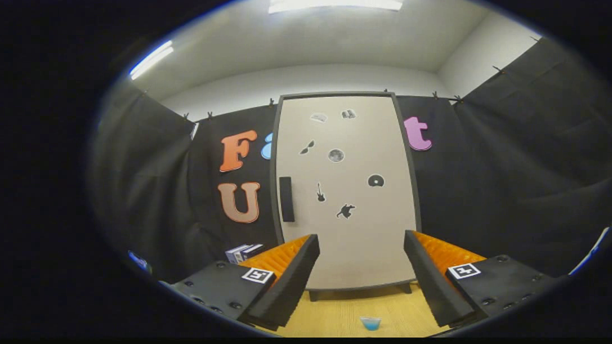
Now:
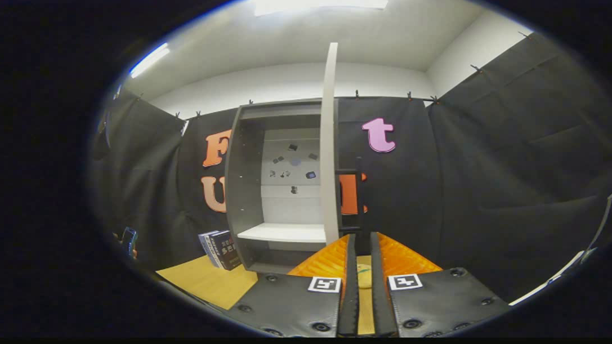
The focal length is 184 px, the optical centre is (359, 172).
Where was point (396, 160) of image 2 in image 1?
[433, 158]
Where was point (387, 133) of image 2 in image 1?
[422, 131]
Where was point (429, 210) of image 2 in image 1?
[468, 207]
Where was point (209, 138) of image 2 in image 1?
[225, 140]
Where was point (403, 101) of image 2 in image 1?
[430, 100]
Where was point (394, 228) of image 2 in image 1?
[438, 226]
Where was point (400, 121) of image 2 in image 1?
[432, 119]
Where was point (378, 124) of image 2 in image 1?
[413, 122]
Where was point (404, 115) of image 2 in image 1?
[435, 114]
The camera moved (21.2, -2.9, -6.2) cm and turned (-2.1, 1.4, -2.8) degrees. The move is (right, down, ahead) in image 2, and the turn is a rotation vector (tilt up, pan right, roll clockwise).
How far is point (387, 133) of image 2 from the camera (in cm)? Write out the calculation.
Match in image 1: (422, 131)
Lens distortion: too large to triangulate
Estimated depth ≈ 119.6 cm
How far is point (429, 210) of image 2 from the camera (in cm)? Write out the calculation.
Match in image 1: (468, 207)
Lens distortion: too large to triangulate
Estimated depth ≈ 110.8 cm
